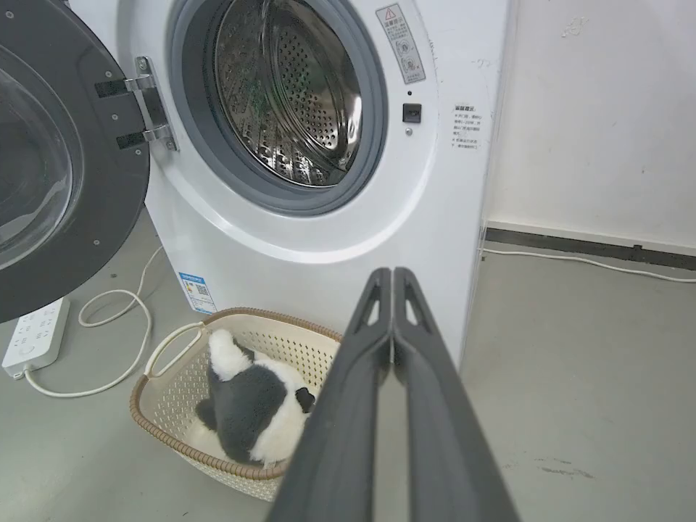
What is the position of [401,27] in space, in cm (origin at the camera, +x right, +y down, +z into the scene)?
(5.7, -25.3, 37.4)

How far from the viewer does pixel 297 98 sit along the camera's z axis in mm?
775

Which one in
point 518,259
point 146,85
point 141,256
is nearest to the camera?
point 146,85

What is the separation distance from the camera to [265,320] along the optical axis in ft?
2.121

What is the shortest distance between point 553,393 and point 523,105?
648 millimetres

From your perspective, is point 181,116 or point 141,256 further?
point 141,256

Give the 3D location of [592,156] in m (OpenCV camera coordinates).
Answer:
(0.593, -0.254, 0.804)

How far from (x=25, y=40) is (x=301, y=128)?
0.479 metres

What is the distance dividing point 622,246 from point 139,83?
1120 millimetres

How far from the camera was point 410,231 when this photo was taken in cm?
49.0

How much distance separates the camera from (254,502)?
21.10 inches

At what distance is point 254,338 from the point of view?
2.210 ft

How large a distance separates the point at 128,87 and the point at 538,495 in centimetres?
84.6

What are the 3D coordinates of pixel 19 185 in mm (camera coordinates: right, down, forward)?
(-424, -97, 485)

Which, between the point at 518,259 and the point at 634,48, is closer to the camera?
the point at 634,48

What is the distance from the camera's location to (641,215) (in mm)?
825

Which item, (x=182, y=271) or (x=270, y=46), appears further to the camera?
(x=182, y=271)

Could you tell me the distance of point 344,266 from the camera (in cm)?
57.9

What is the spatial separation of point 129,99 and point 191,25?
14.5cm

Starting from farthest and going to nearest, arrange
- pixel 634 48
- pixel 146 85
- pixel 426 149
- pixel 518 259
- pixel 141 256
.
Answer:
1. pixel 141 256
2. pixel 518 259
3. pixel 634 48
4. pixel 146 85
5. pixel 426 149

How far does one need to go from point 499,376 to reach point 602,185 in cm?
56.2

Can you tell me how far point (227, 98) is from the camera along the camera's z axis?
0.629m

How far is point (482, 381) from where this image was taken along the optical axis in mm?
661
